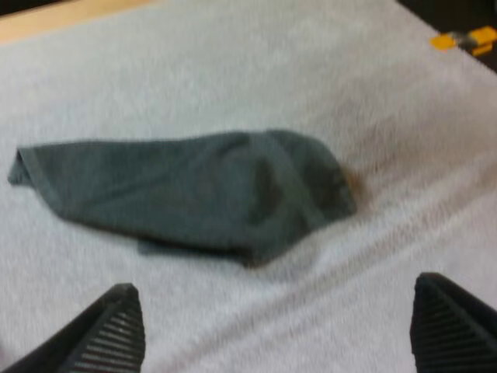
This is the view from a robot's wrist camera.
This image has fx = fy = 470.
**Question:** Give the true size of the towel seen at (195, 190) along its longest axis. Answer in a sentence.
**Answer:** The estimated length of the towel seen at (195, 190) is 30.2cm.

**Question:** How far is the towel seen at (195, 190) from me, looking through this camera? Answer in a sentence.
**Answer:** Relative to the camera, the towel seen at (195, 190) sits at a depth of 46.7cm.

